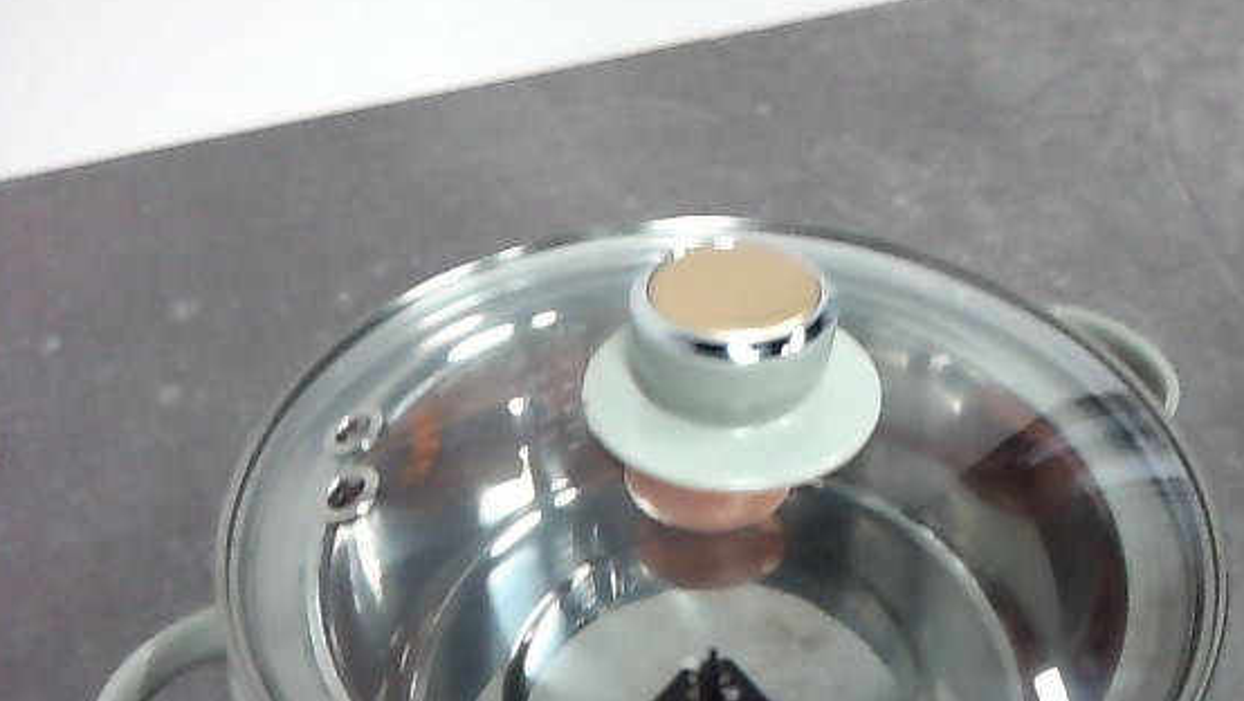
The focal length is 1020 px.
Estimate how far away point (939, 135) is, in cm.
68.2
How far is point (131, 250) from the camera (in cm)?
58.9
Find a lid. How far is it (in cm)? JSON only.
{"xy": [980, 612], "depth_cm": 32.6}
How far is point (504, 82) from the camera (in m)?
0.74
